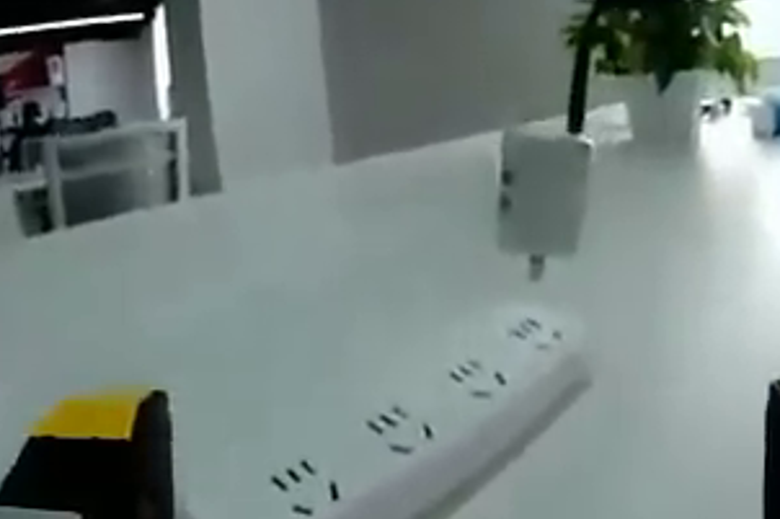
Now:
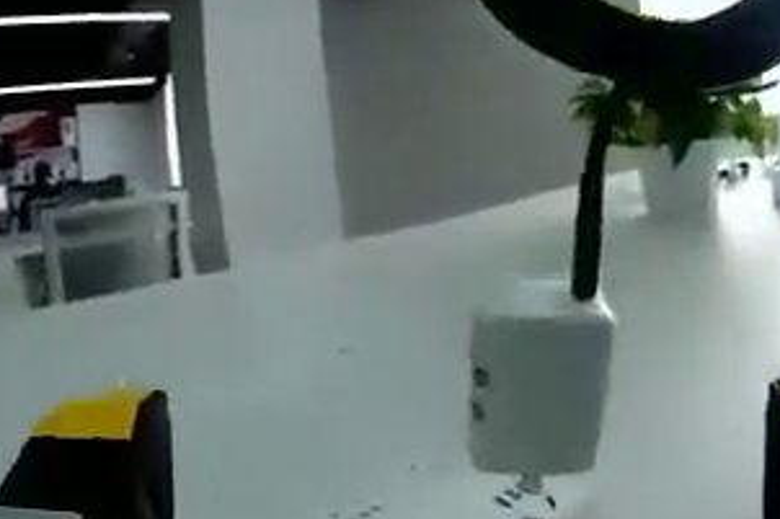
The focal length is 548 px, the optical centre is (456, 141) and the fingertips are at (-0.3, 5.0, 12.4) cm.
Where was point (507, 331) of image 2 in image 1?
[523, 143]
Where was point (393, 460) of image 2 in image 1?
[395, 343]
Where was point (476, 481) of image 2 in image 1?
[493, 314]
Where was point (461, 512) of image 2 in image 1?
[483, 342]
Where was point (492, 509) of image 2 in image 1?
[509, 339]
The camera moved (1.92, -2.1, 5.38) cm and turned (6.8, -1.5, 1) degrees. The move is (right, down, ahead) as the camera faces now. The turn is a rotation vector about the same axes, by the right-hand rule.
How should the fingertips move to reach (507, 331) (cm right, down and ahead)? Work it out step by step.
In image 1: (523, 143)
Lens distortion: small
Without the rotation = (523, 143) rotated by (-6.8, 1.5, -1) degrees = (539, 207)
Disparity in y = 207 - 331 = -124 px
Pixels from centre = 207 - 141 = 66 px
Depth = (focal length * move down - pixels from centre * move ahead) / disparity = (548 * (-2.1) - 66 * 5.38) / (-124) = (-1150.8 - 355.08) / (-124) = -1505.88 / (-124) = 12.1 cm
Right of the camera: about 1.2 cm
Down from the camera: about 4.4 cm
Offset = (right, down, depth) - fingertips = (1.2, 4.4, 12.1) - (-0.3, 5.0, 12.4) = (1.5, -0.6, -0.3) cm
Would closing now pinch that exact spot? yes
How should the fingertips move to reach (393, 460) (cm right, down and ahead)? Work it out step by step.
In image 1: (395, 343)
Lens distortion: too large to triangulate
Depth: about 27.0 cm
Right of the camera: about -3.5 cm
Down from the camera: about 18.0 cm
Offset = (right, down, depth) - fingertips = (-3.5, 18.0, 27.0) - (-0.3, 5.0, 12.4) = (-3.2, 13.0, 14.6) cm
Would closing now pinch that exact spot? no
